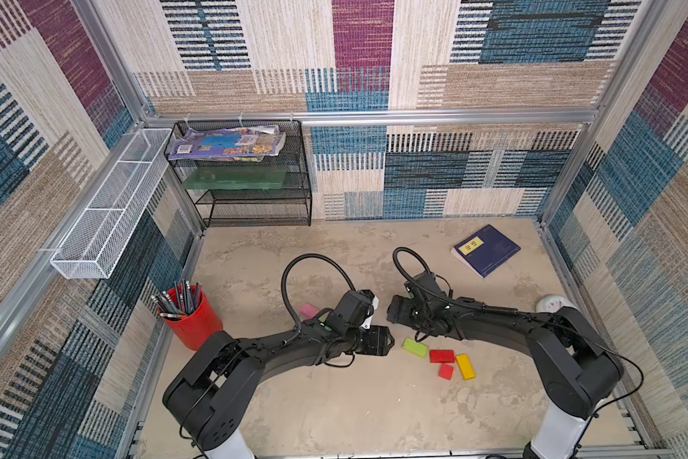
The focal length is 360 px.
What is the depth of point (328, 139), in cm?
103.5
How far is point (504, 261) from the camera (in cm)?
112.5
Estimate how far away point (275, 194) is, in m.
1.168
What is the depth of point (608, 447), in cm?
81.3
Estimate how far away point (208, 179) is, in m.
1.001
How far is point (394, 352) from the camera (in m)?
0.939
